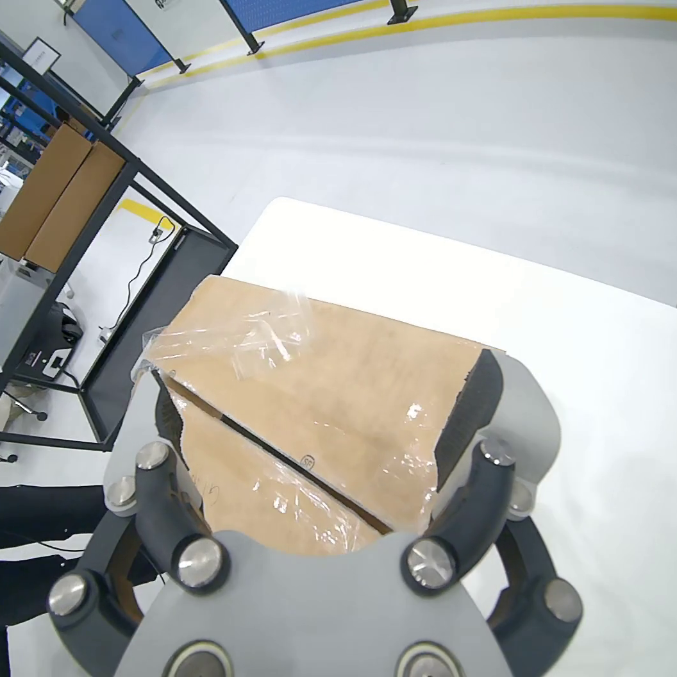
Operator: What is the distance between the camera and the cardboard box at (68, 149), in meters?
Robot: 0.624 m
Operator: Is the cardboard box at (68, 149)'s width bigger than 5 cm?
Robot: yep
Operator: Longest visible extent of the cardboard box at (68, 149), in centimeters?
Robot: 29.7 cm
